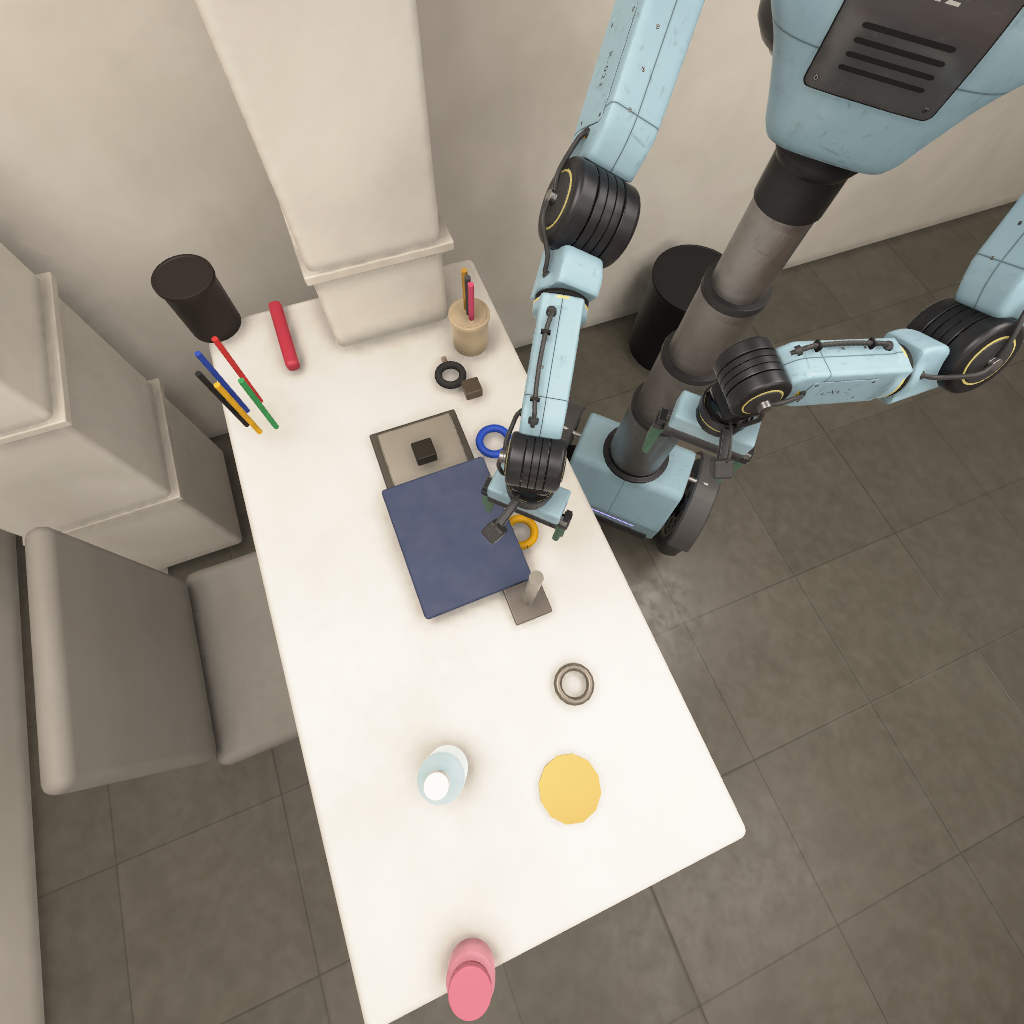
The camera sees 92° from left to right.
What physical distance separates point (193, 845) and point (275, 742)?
2.268 feet

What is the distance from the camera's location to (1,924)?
1.22 m

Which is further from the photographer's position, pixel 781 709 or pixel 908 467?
pixel 908 467

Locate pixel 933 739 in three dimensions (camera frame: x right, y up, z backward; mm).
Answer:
(1346, -727, -1574)

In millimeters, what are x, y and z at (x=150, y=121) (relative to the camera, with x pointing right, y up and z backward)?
(-705, 762, -961)

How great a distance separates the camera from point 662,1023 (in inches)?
50.83

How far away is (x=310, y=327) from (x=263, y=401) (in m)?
0.20

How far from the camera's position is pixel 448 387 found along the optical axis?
3.374ft

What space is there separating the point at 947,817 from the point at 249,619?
81.46 inches

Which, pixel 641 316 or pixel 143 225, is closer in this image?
pixel 143 225

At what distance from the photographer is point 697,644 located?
1.65m

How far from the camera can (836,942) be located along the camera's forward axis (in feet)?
4.50

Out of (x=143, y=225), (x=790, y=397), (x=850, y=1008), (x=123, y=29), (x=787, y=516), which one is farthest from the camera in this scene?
(x=787, y=516)

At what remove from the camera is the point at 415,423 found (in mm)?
980

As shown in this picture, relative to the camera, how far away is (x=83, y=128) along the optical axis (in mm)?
934

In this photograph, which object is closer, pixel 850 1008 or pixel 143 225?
pixel 143 225

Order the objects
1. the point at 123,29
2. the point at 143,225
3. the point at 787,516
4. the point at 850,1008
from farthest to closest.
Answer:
1. the point at 787,516
2. the point at 850,1008
3. the point at 143,225
4. the point at 123,29

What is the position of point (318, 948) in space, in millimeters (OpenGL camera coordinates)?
(-515, -1162, -1312)

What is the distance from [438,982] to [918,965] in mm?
1519

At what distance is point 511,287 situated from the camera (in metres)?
1.72

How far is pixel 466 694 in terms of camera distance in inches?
32.50

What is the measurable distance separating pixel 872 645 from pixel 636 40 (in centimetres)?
185.7

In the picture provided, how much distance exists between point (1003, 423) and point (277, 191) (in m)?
2.70
